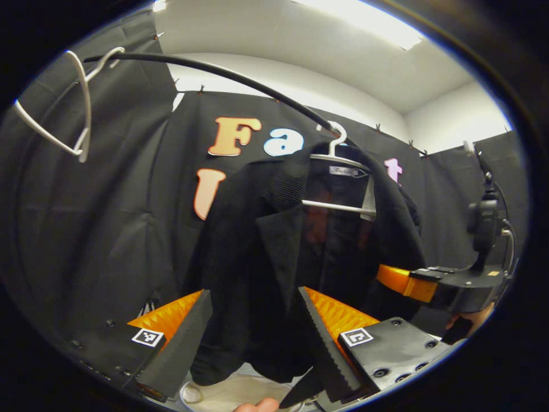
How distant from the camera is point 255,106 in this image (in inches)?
39.05

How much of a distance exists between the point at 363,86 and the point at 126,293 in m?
2.80

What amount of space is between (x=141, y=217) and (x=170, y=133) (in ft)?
1.98

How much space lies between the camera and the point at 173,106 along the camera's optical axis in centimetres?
94.6

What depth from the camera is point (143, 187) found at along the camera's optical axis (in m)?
0.82

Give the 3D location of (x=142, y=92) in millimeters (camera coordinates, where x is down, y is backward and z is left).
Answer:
(-651, -553, 625)

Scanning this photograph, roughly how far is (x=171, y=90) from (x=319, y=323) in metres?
1.37

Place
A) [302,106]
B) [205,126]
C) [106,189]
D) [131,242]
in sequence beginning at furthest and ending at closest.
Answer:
[205,126]
[131,242]
[106,189]
[302,106]

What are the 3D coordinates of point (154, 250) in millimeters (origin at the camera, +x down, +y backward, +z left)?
(291, -845, 671)

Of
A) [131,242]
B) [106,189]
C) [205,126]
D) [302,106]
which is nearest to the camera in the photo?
[302,106]

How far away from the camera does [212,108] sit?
97.8 centimetres

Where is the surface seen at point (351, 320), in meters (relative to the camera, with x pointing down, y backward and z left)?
(0.082, -0.088, -0.053)

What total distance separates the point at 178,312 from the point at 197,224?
2.992 ft

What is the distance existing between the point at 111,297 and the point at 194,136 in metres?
1.14

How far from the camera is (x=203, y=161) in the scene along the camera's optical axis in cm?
94.1

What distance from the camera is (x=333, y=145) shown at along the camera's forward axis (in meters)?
0.29

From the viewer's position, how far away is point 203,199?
3.030 ft

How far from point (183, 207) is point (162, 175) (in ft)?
0.81

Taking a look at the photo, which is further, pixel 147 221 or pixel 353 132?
pixel 353 132

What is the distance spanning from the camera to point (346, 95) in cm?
141.2

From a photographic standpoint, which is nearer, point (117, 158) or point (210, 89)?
point (117, 158)

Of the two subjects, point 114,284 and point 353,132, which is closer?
point 114,284

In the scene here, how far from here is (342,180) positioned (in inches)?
11.65
